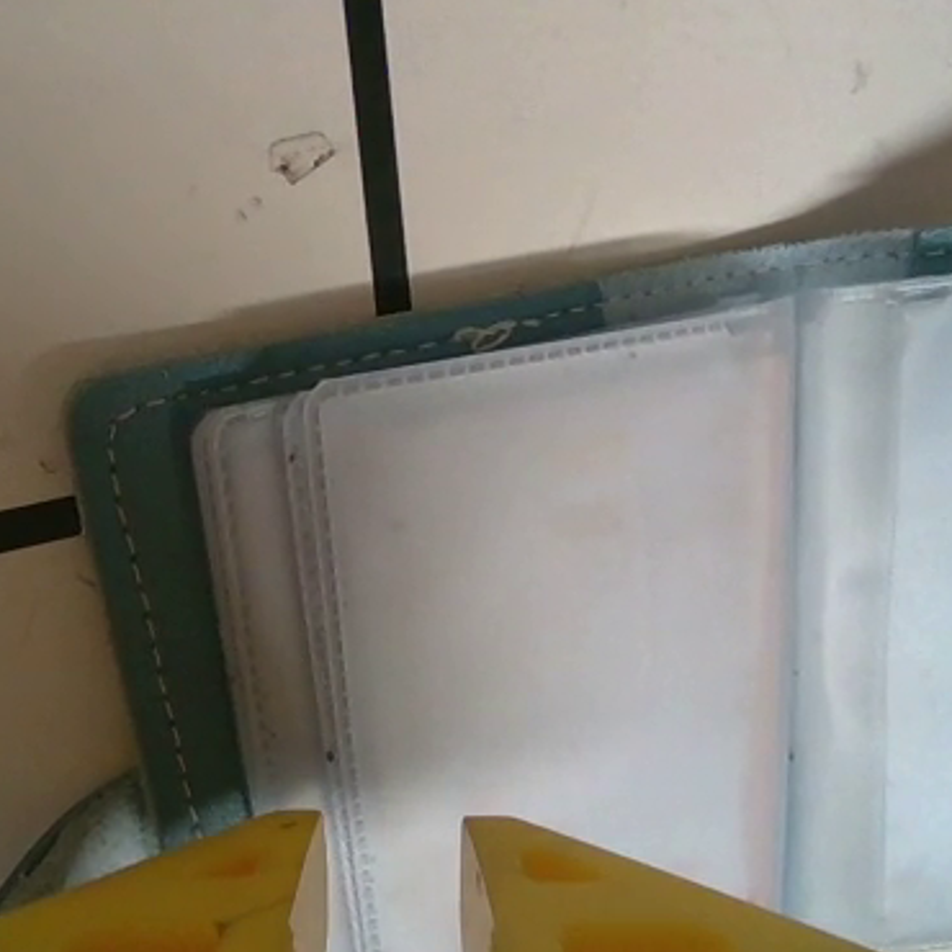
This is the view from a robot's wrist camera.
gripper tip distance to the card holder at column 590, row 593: 3.7 cm
